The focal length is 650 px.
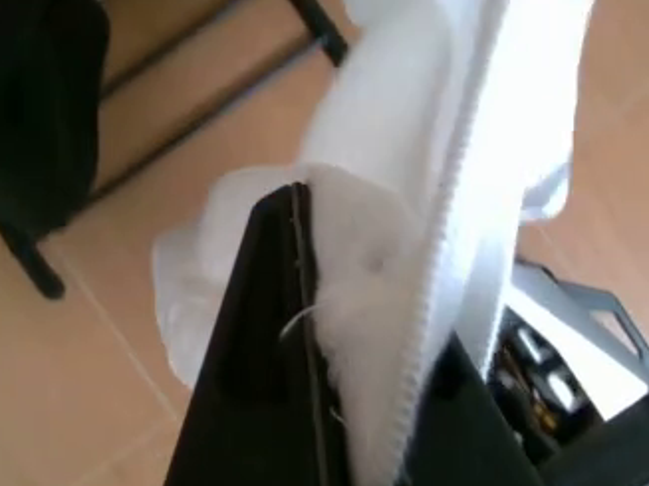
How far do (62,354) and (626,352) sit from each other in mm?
1053

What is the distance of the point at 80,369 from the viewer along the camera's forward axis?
4.226 feet

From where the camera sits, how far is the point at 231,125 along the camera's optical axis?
4.366ft

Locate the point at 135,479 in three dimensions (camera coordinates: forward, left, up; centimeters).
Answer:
(128.9, 38.5, -47.9)

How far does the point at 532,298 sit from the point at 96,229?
84.8 centimetres

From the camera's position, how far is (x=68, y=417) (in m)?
1.28

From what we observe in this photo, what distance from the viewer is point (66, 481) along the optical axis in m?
1.27

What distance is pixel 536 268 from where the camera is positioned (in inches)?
46.14

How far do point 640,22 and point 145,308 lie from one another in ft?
3.88

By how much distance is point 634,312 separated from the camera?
4.600ft

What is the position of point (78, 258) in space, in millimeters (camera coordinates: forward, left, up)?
(1297, 510, -33)

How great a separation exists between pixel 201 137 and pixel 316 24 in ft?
1.07

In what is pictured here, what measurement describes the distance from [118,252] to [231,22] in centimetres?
52.9

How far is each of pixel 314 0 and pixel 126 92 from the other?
16.72 inches

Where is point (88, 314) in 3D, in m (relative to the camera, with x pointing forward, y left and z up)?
(1.295, 0.488, -0.147)

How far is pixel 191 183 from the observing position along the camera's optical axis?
1.32 meters

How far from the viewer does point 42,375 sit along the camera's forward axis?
4.200ft

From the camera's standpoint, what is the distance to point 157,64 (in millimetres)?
1308
